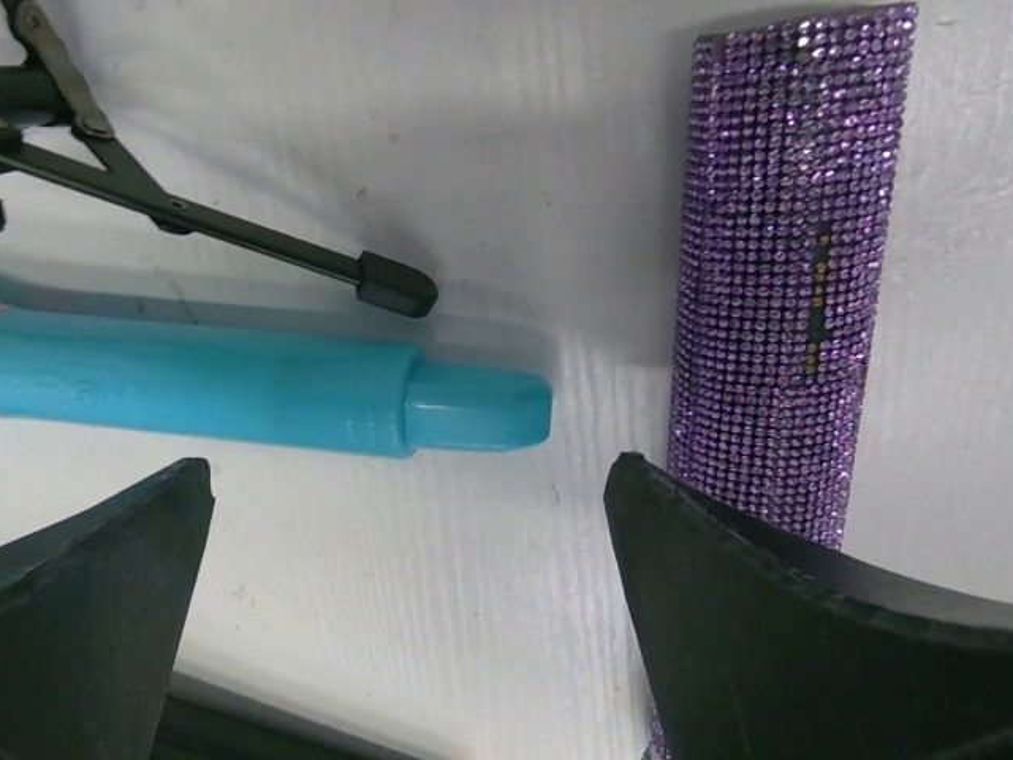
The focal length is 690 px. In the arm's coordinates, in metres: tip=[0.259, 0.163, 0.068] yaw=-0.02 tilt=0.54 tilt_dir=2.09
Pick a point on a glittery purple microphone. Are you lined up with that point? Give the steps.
Glittery purple microphone: at (796, 79)
Going straight down, the gripper lands at: (443, 411)
Gap right in the picture ≈ 0.065 m
Gap up in the picture ≈ 0.077 m
Picture right, in the arm's axes = (cos(yaw), sin(yaw)) = (cos(-0.02), sin(-0.02)) = (1.000, -0.020)
Picture up, in the arm's axes = (-sin(yaw), cos(yaw)) = (0.020, 1.000)
Move = gap right * picture right + gap up * picture up = 0.065 * (1.000, -0.020) + 0.077 * (0.020, 1.000) = (0.067, 0.076) m
New position = tip + move = (0.259, 0.163) + (0.067, 0.076) = (0.326, 0.239) m
Length of the move = sqrt(0.067^2 + 0.076^2) = 0.101 m
Lined up (within 0.02 m)? 0.101 >= 0.02, so no
